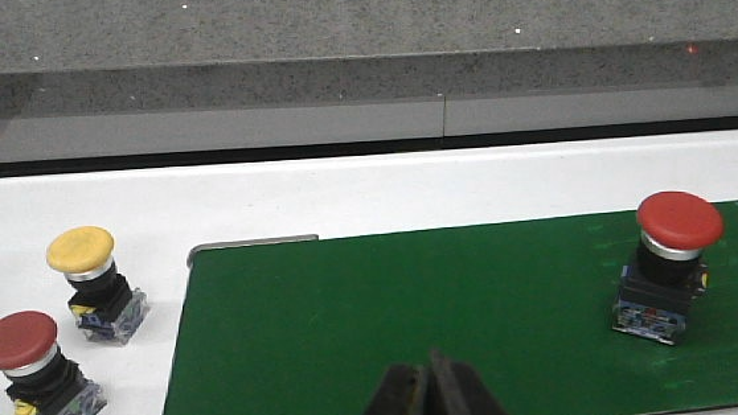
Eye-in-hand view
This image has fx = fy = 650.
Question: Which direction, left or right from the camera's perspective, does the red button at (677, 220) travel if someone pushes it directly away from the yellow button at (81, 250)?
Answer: right

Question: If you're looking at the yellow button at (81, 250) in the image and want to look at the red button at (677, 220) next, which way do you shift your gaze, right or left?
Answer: right

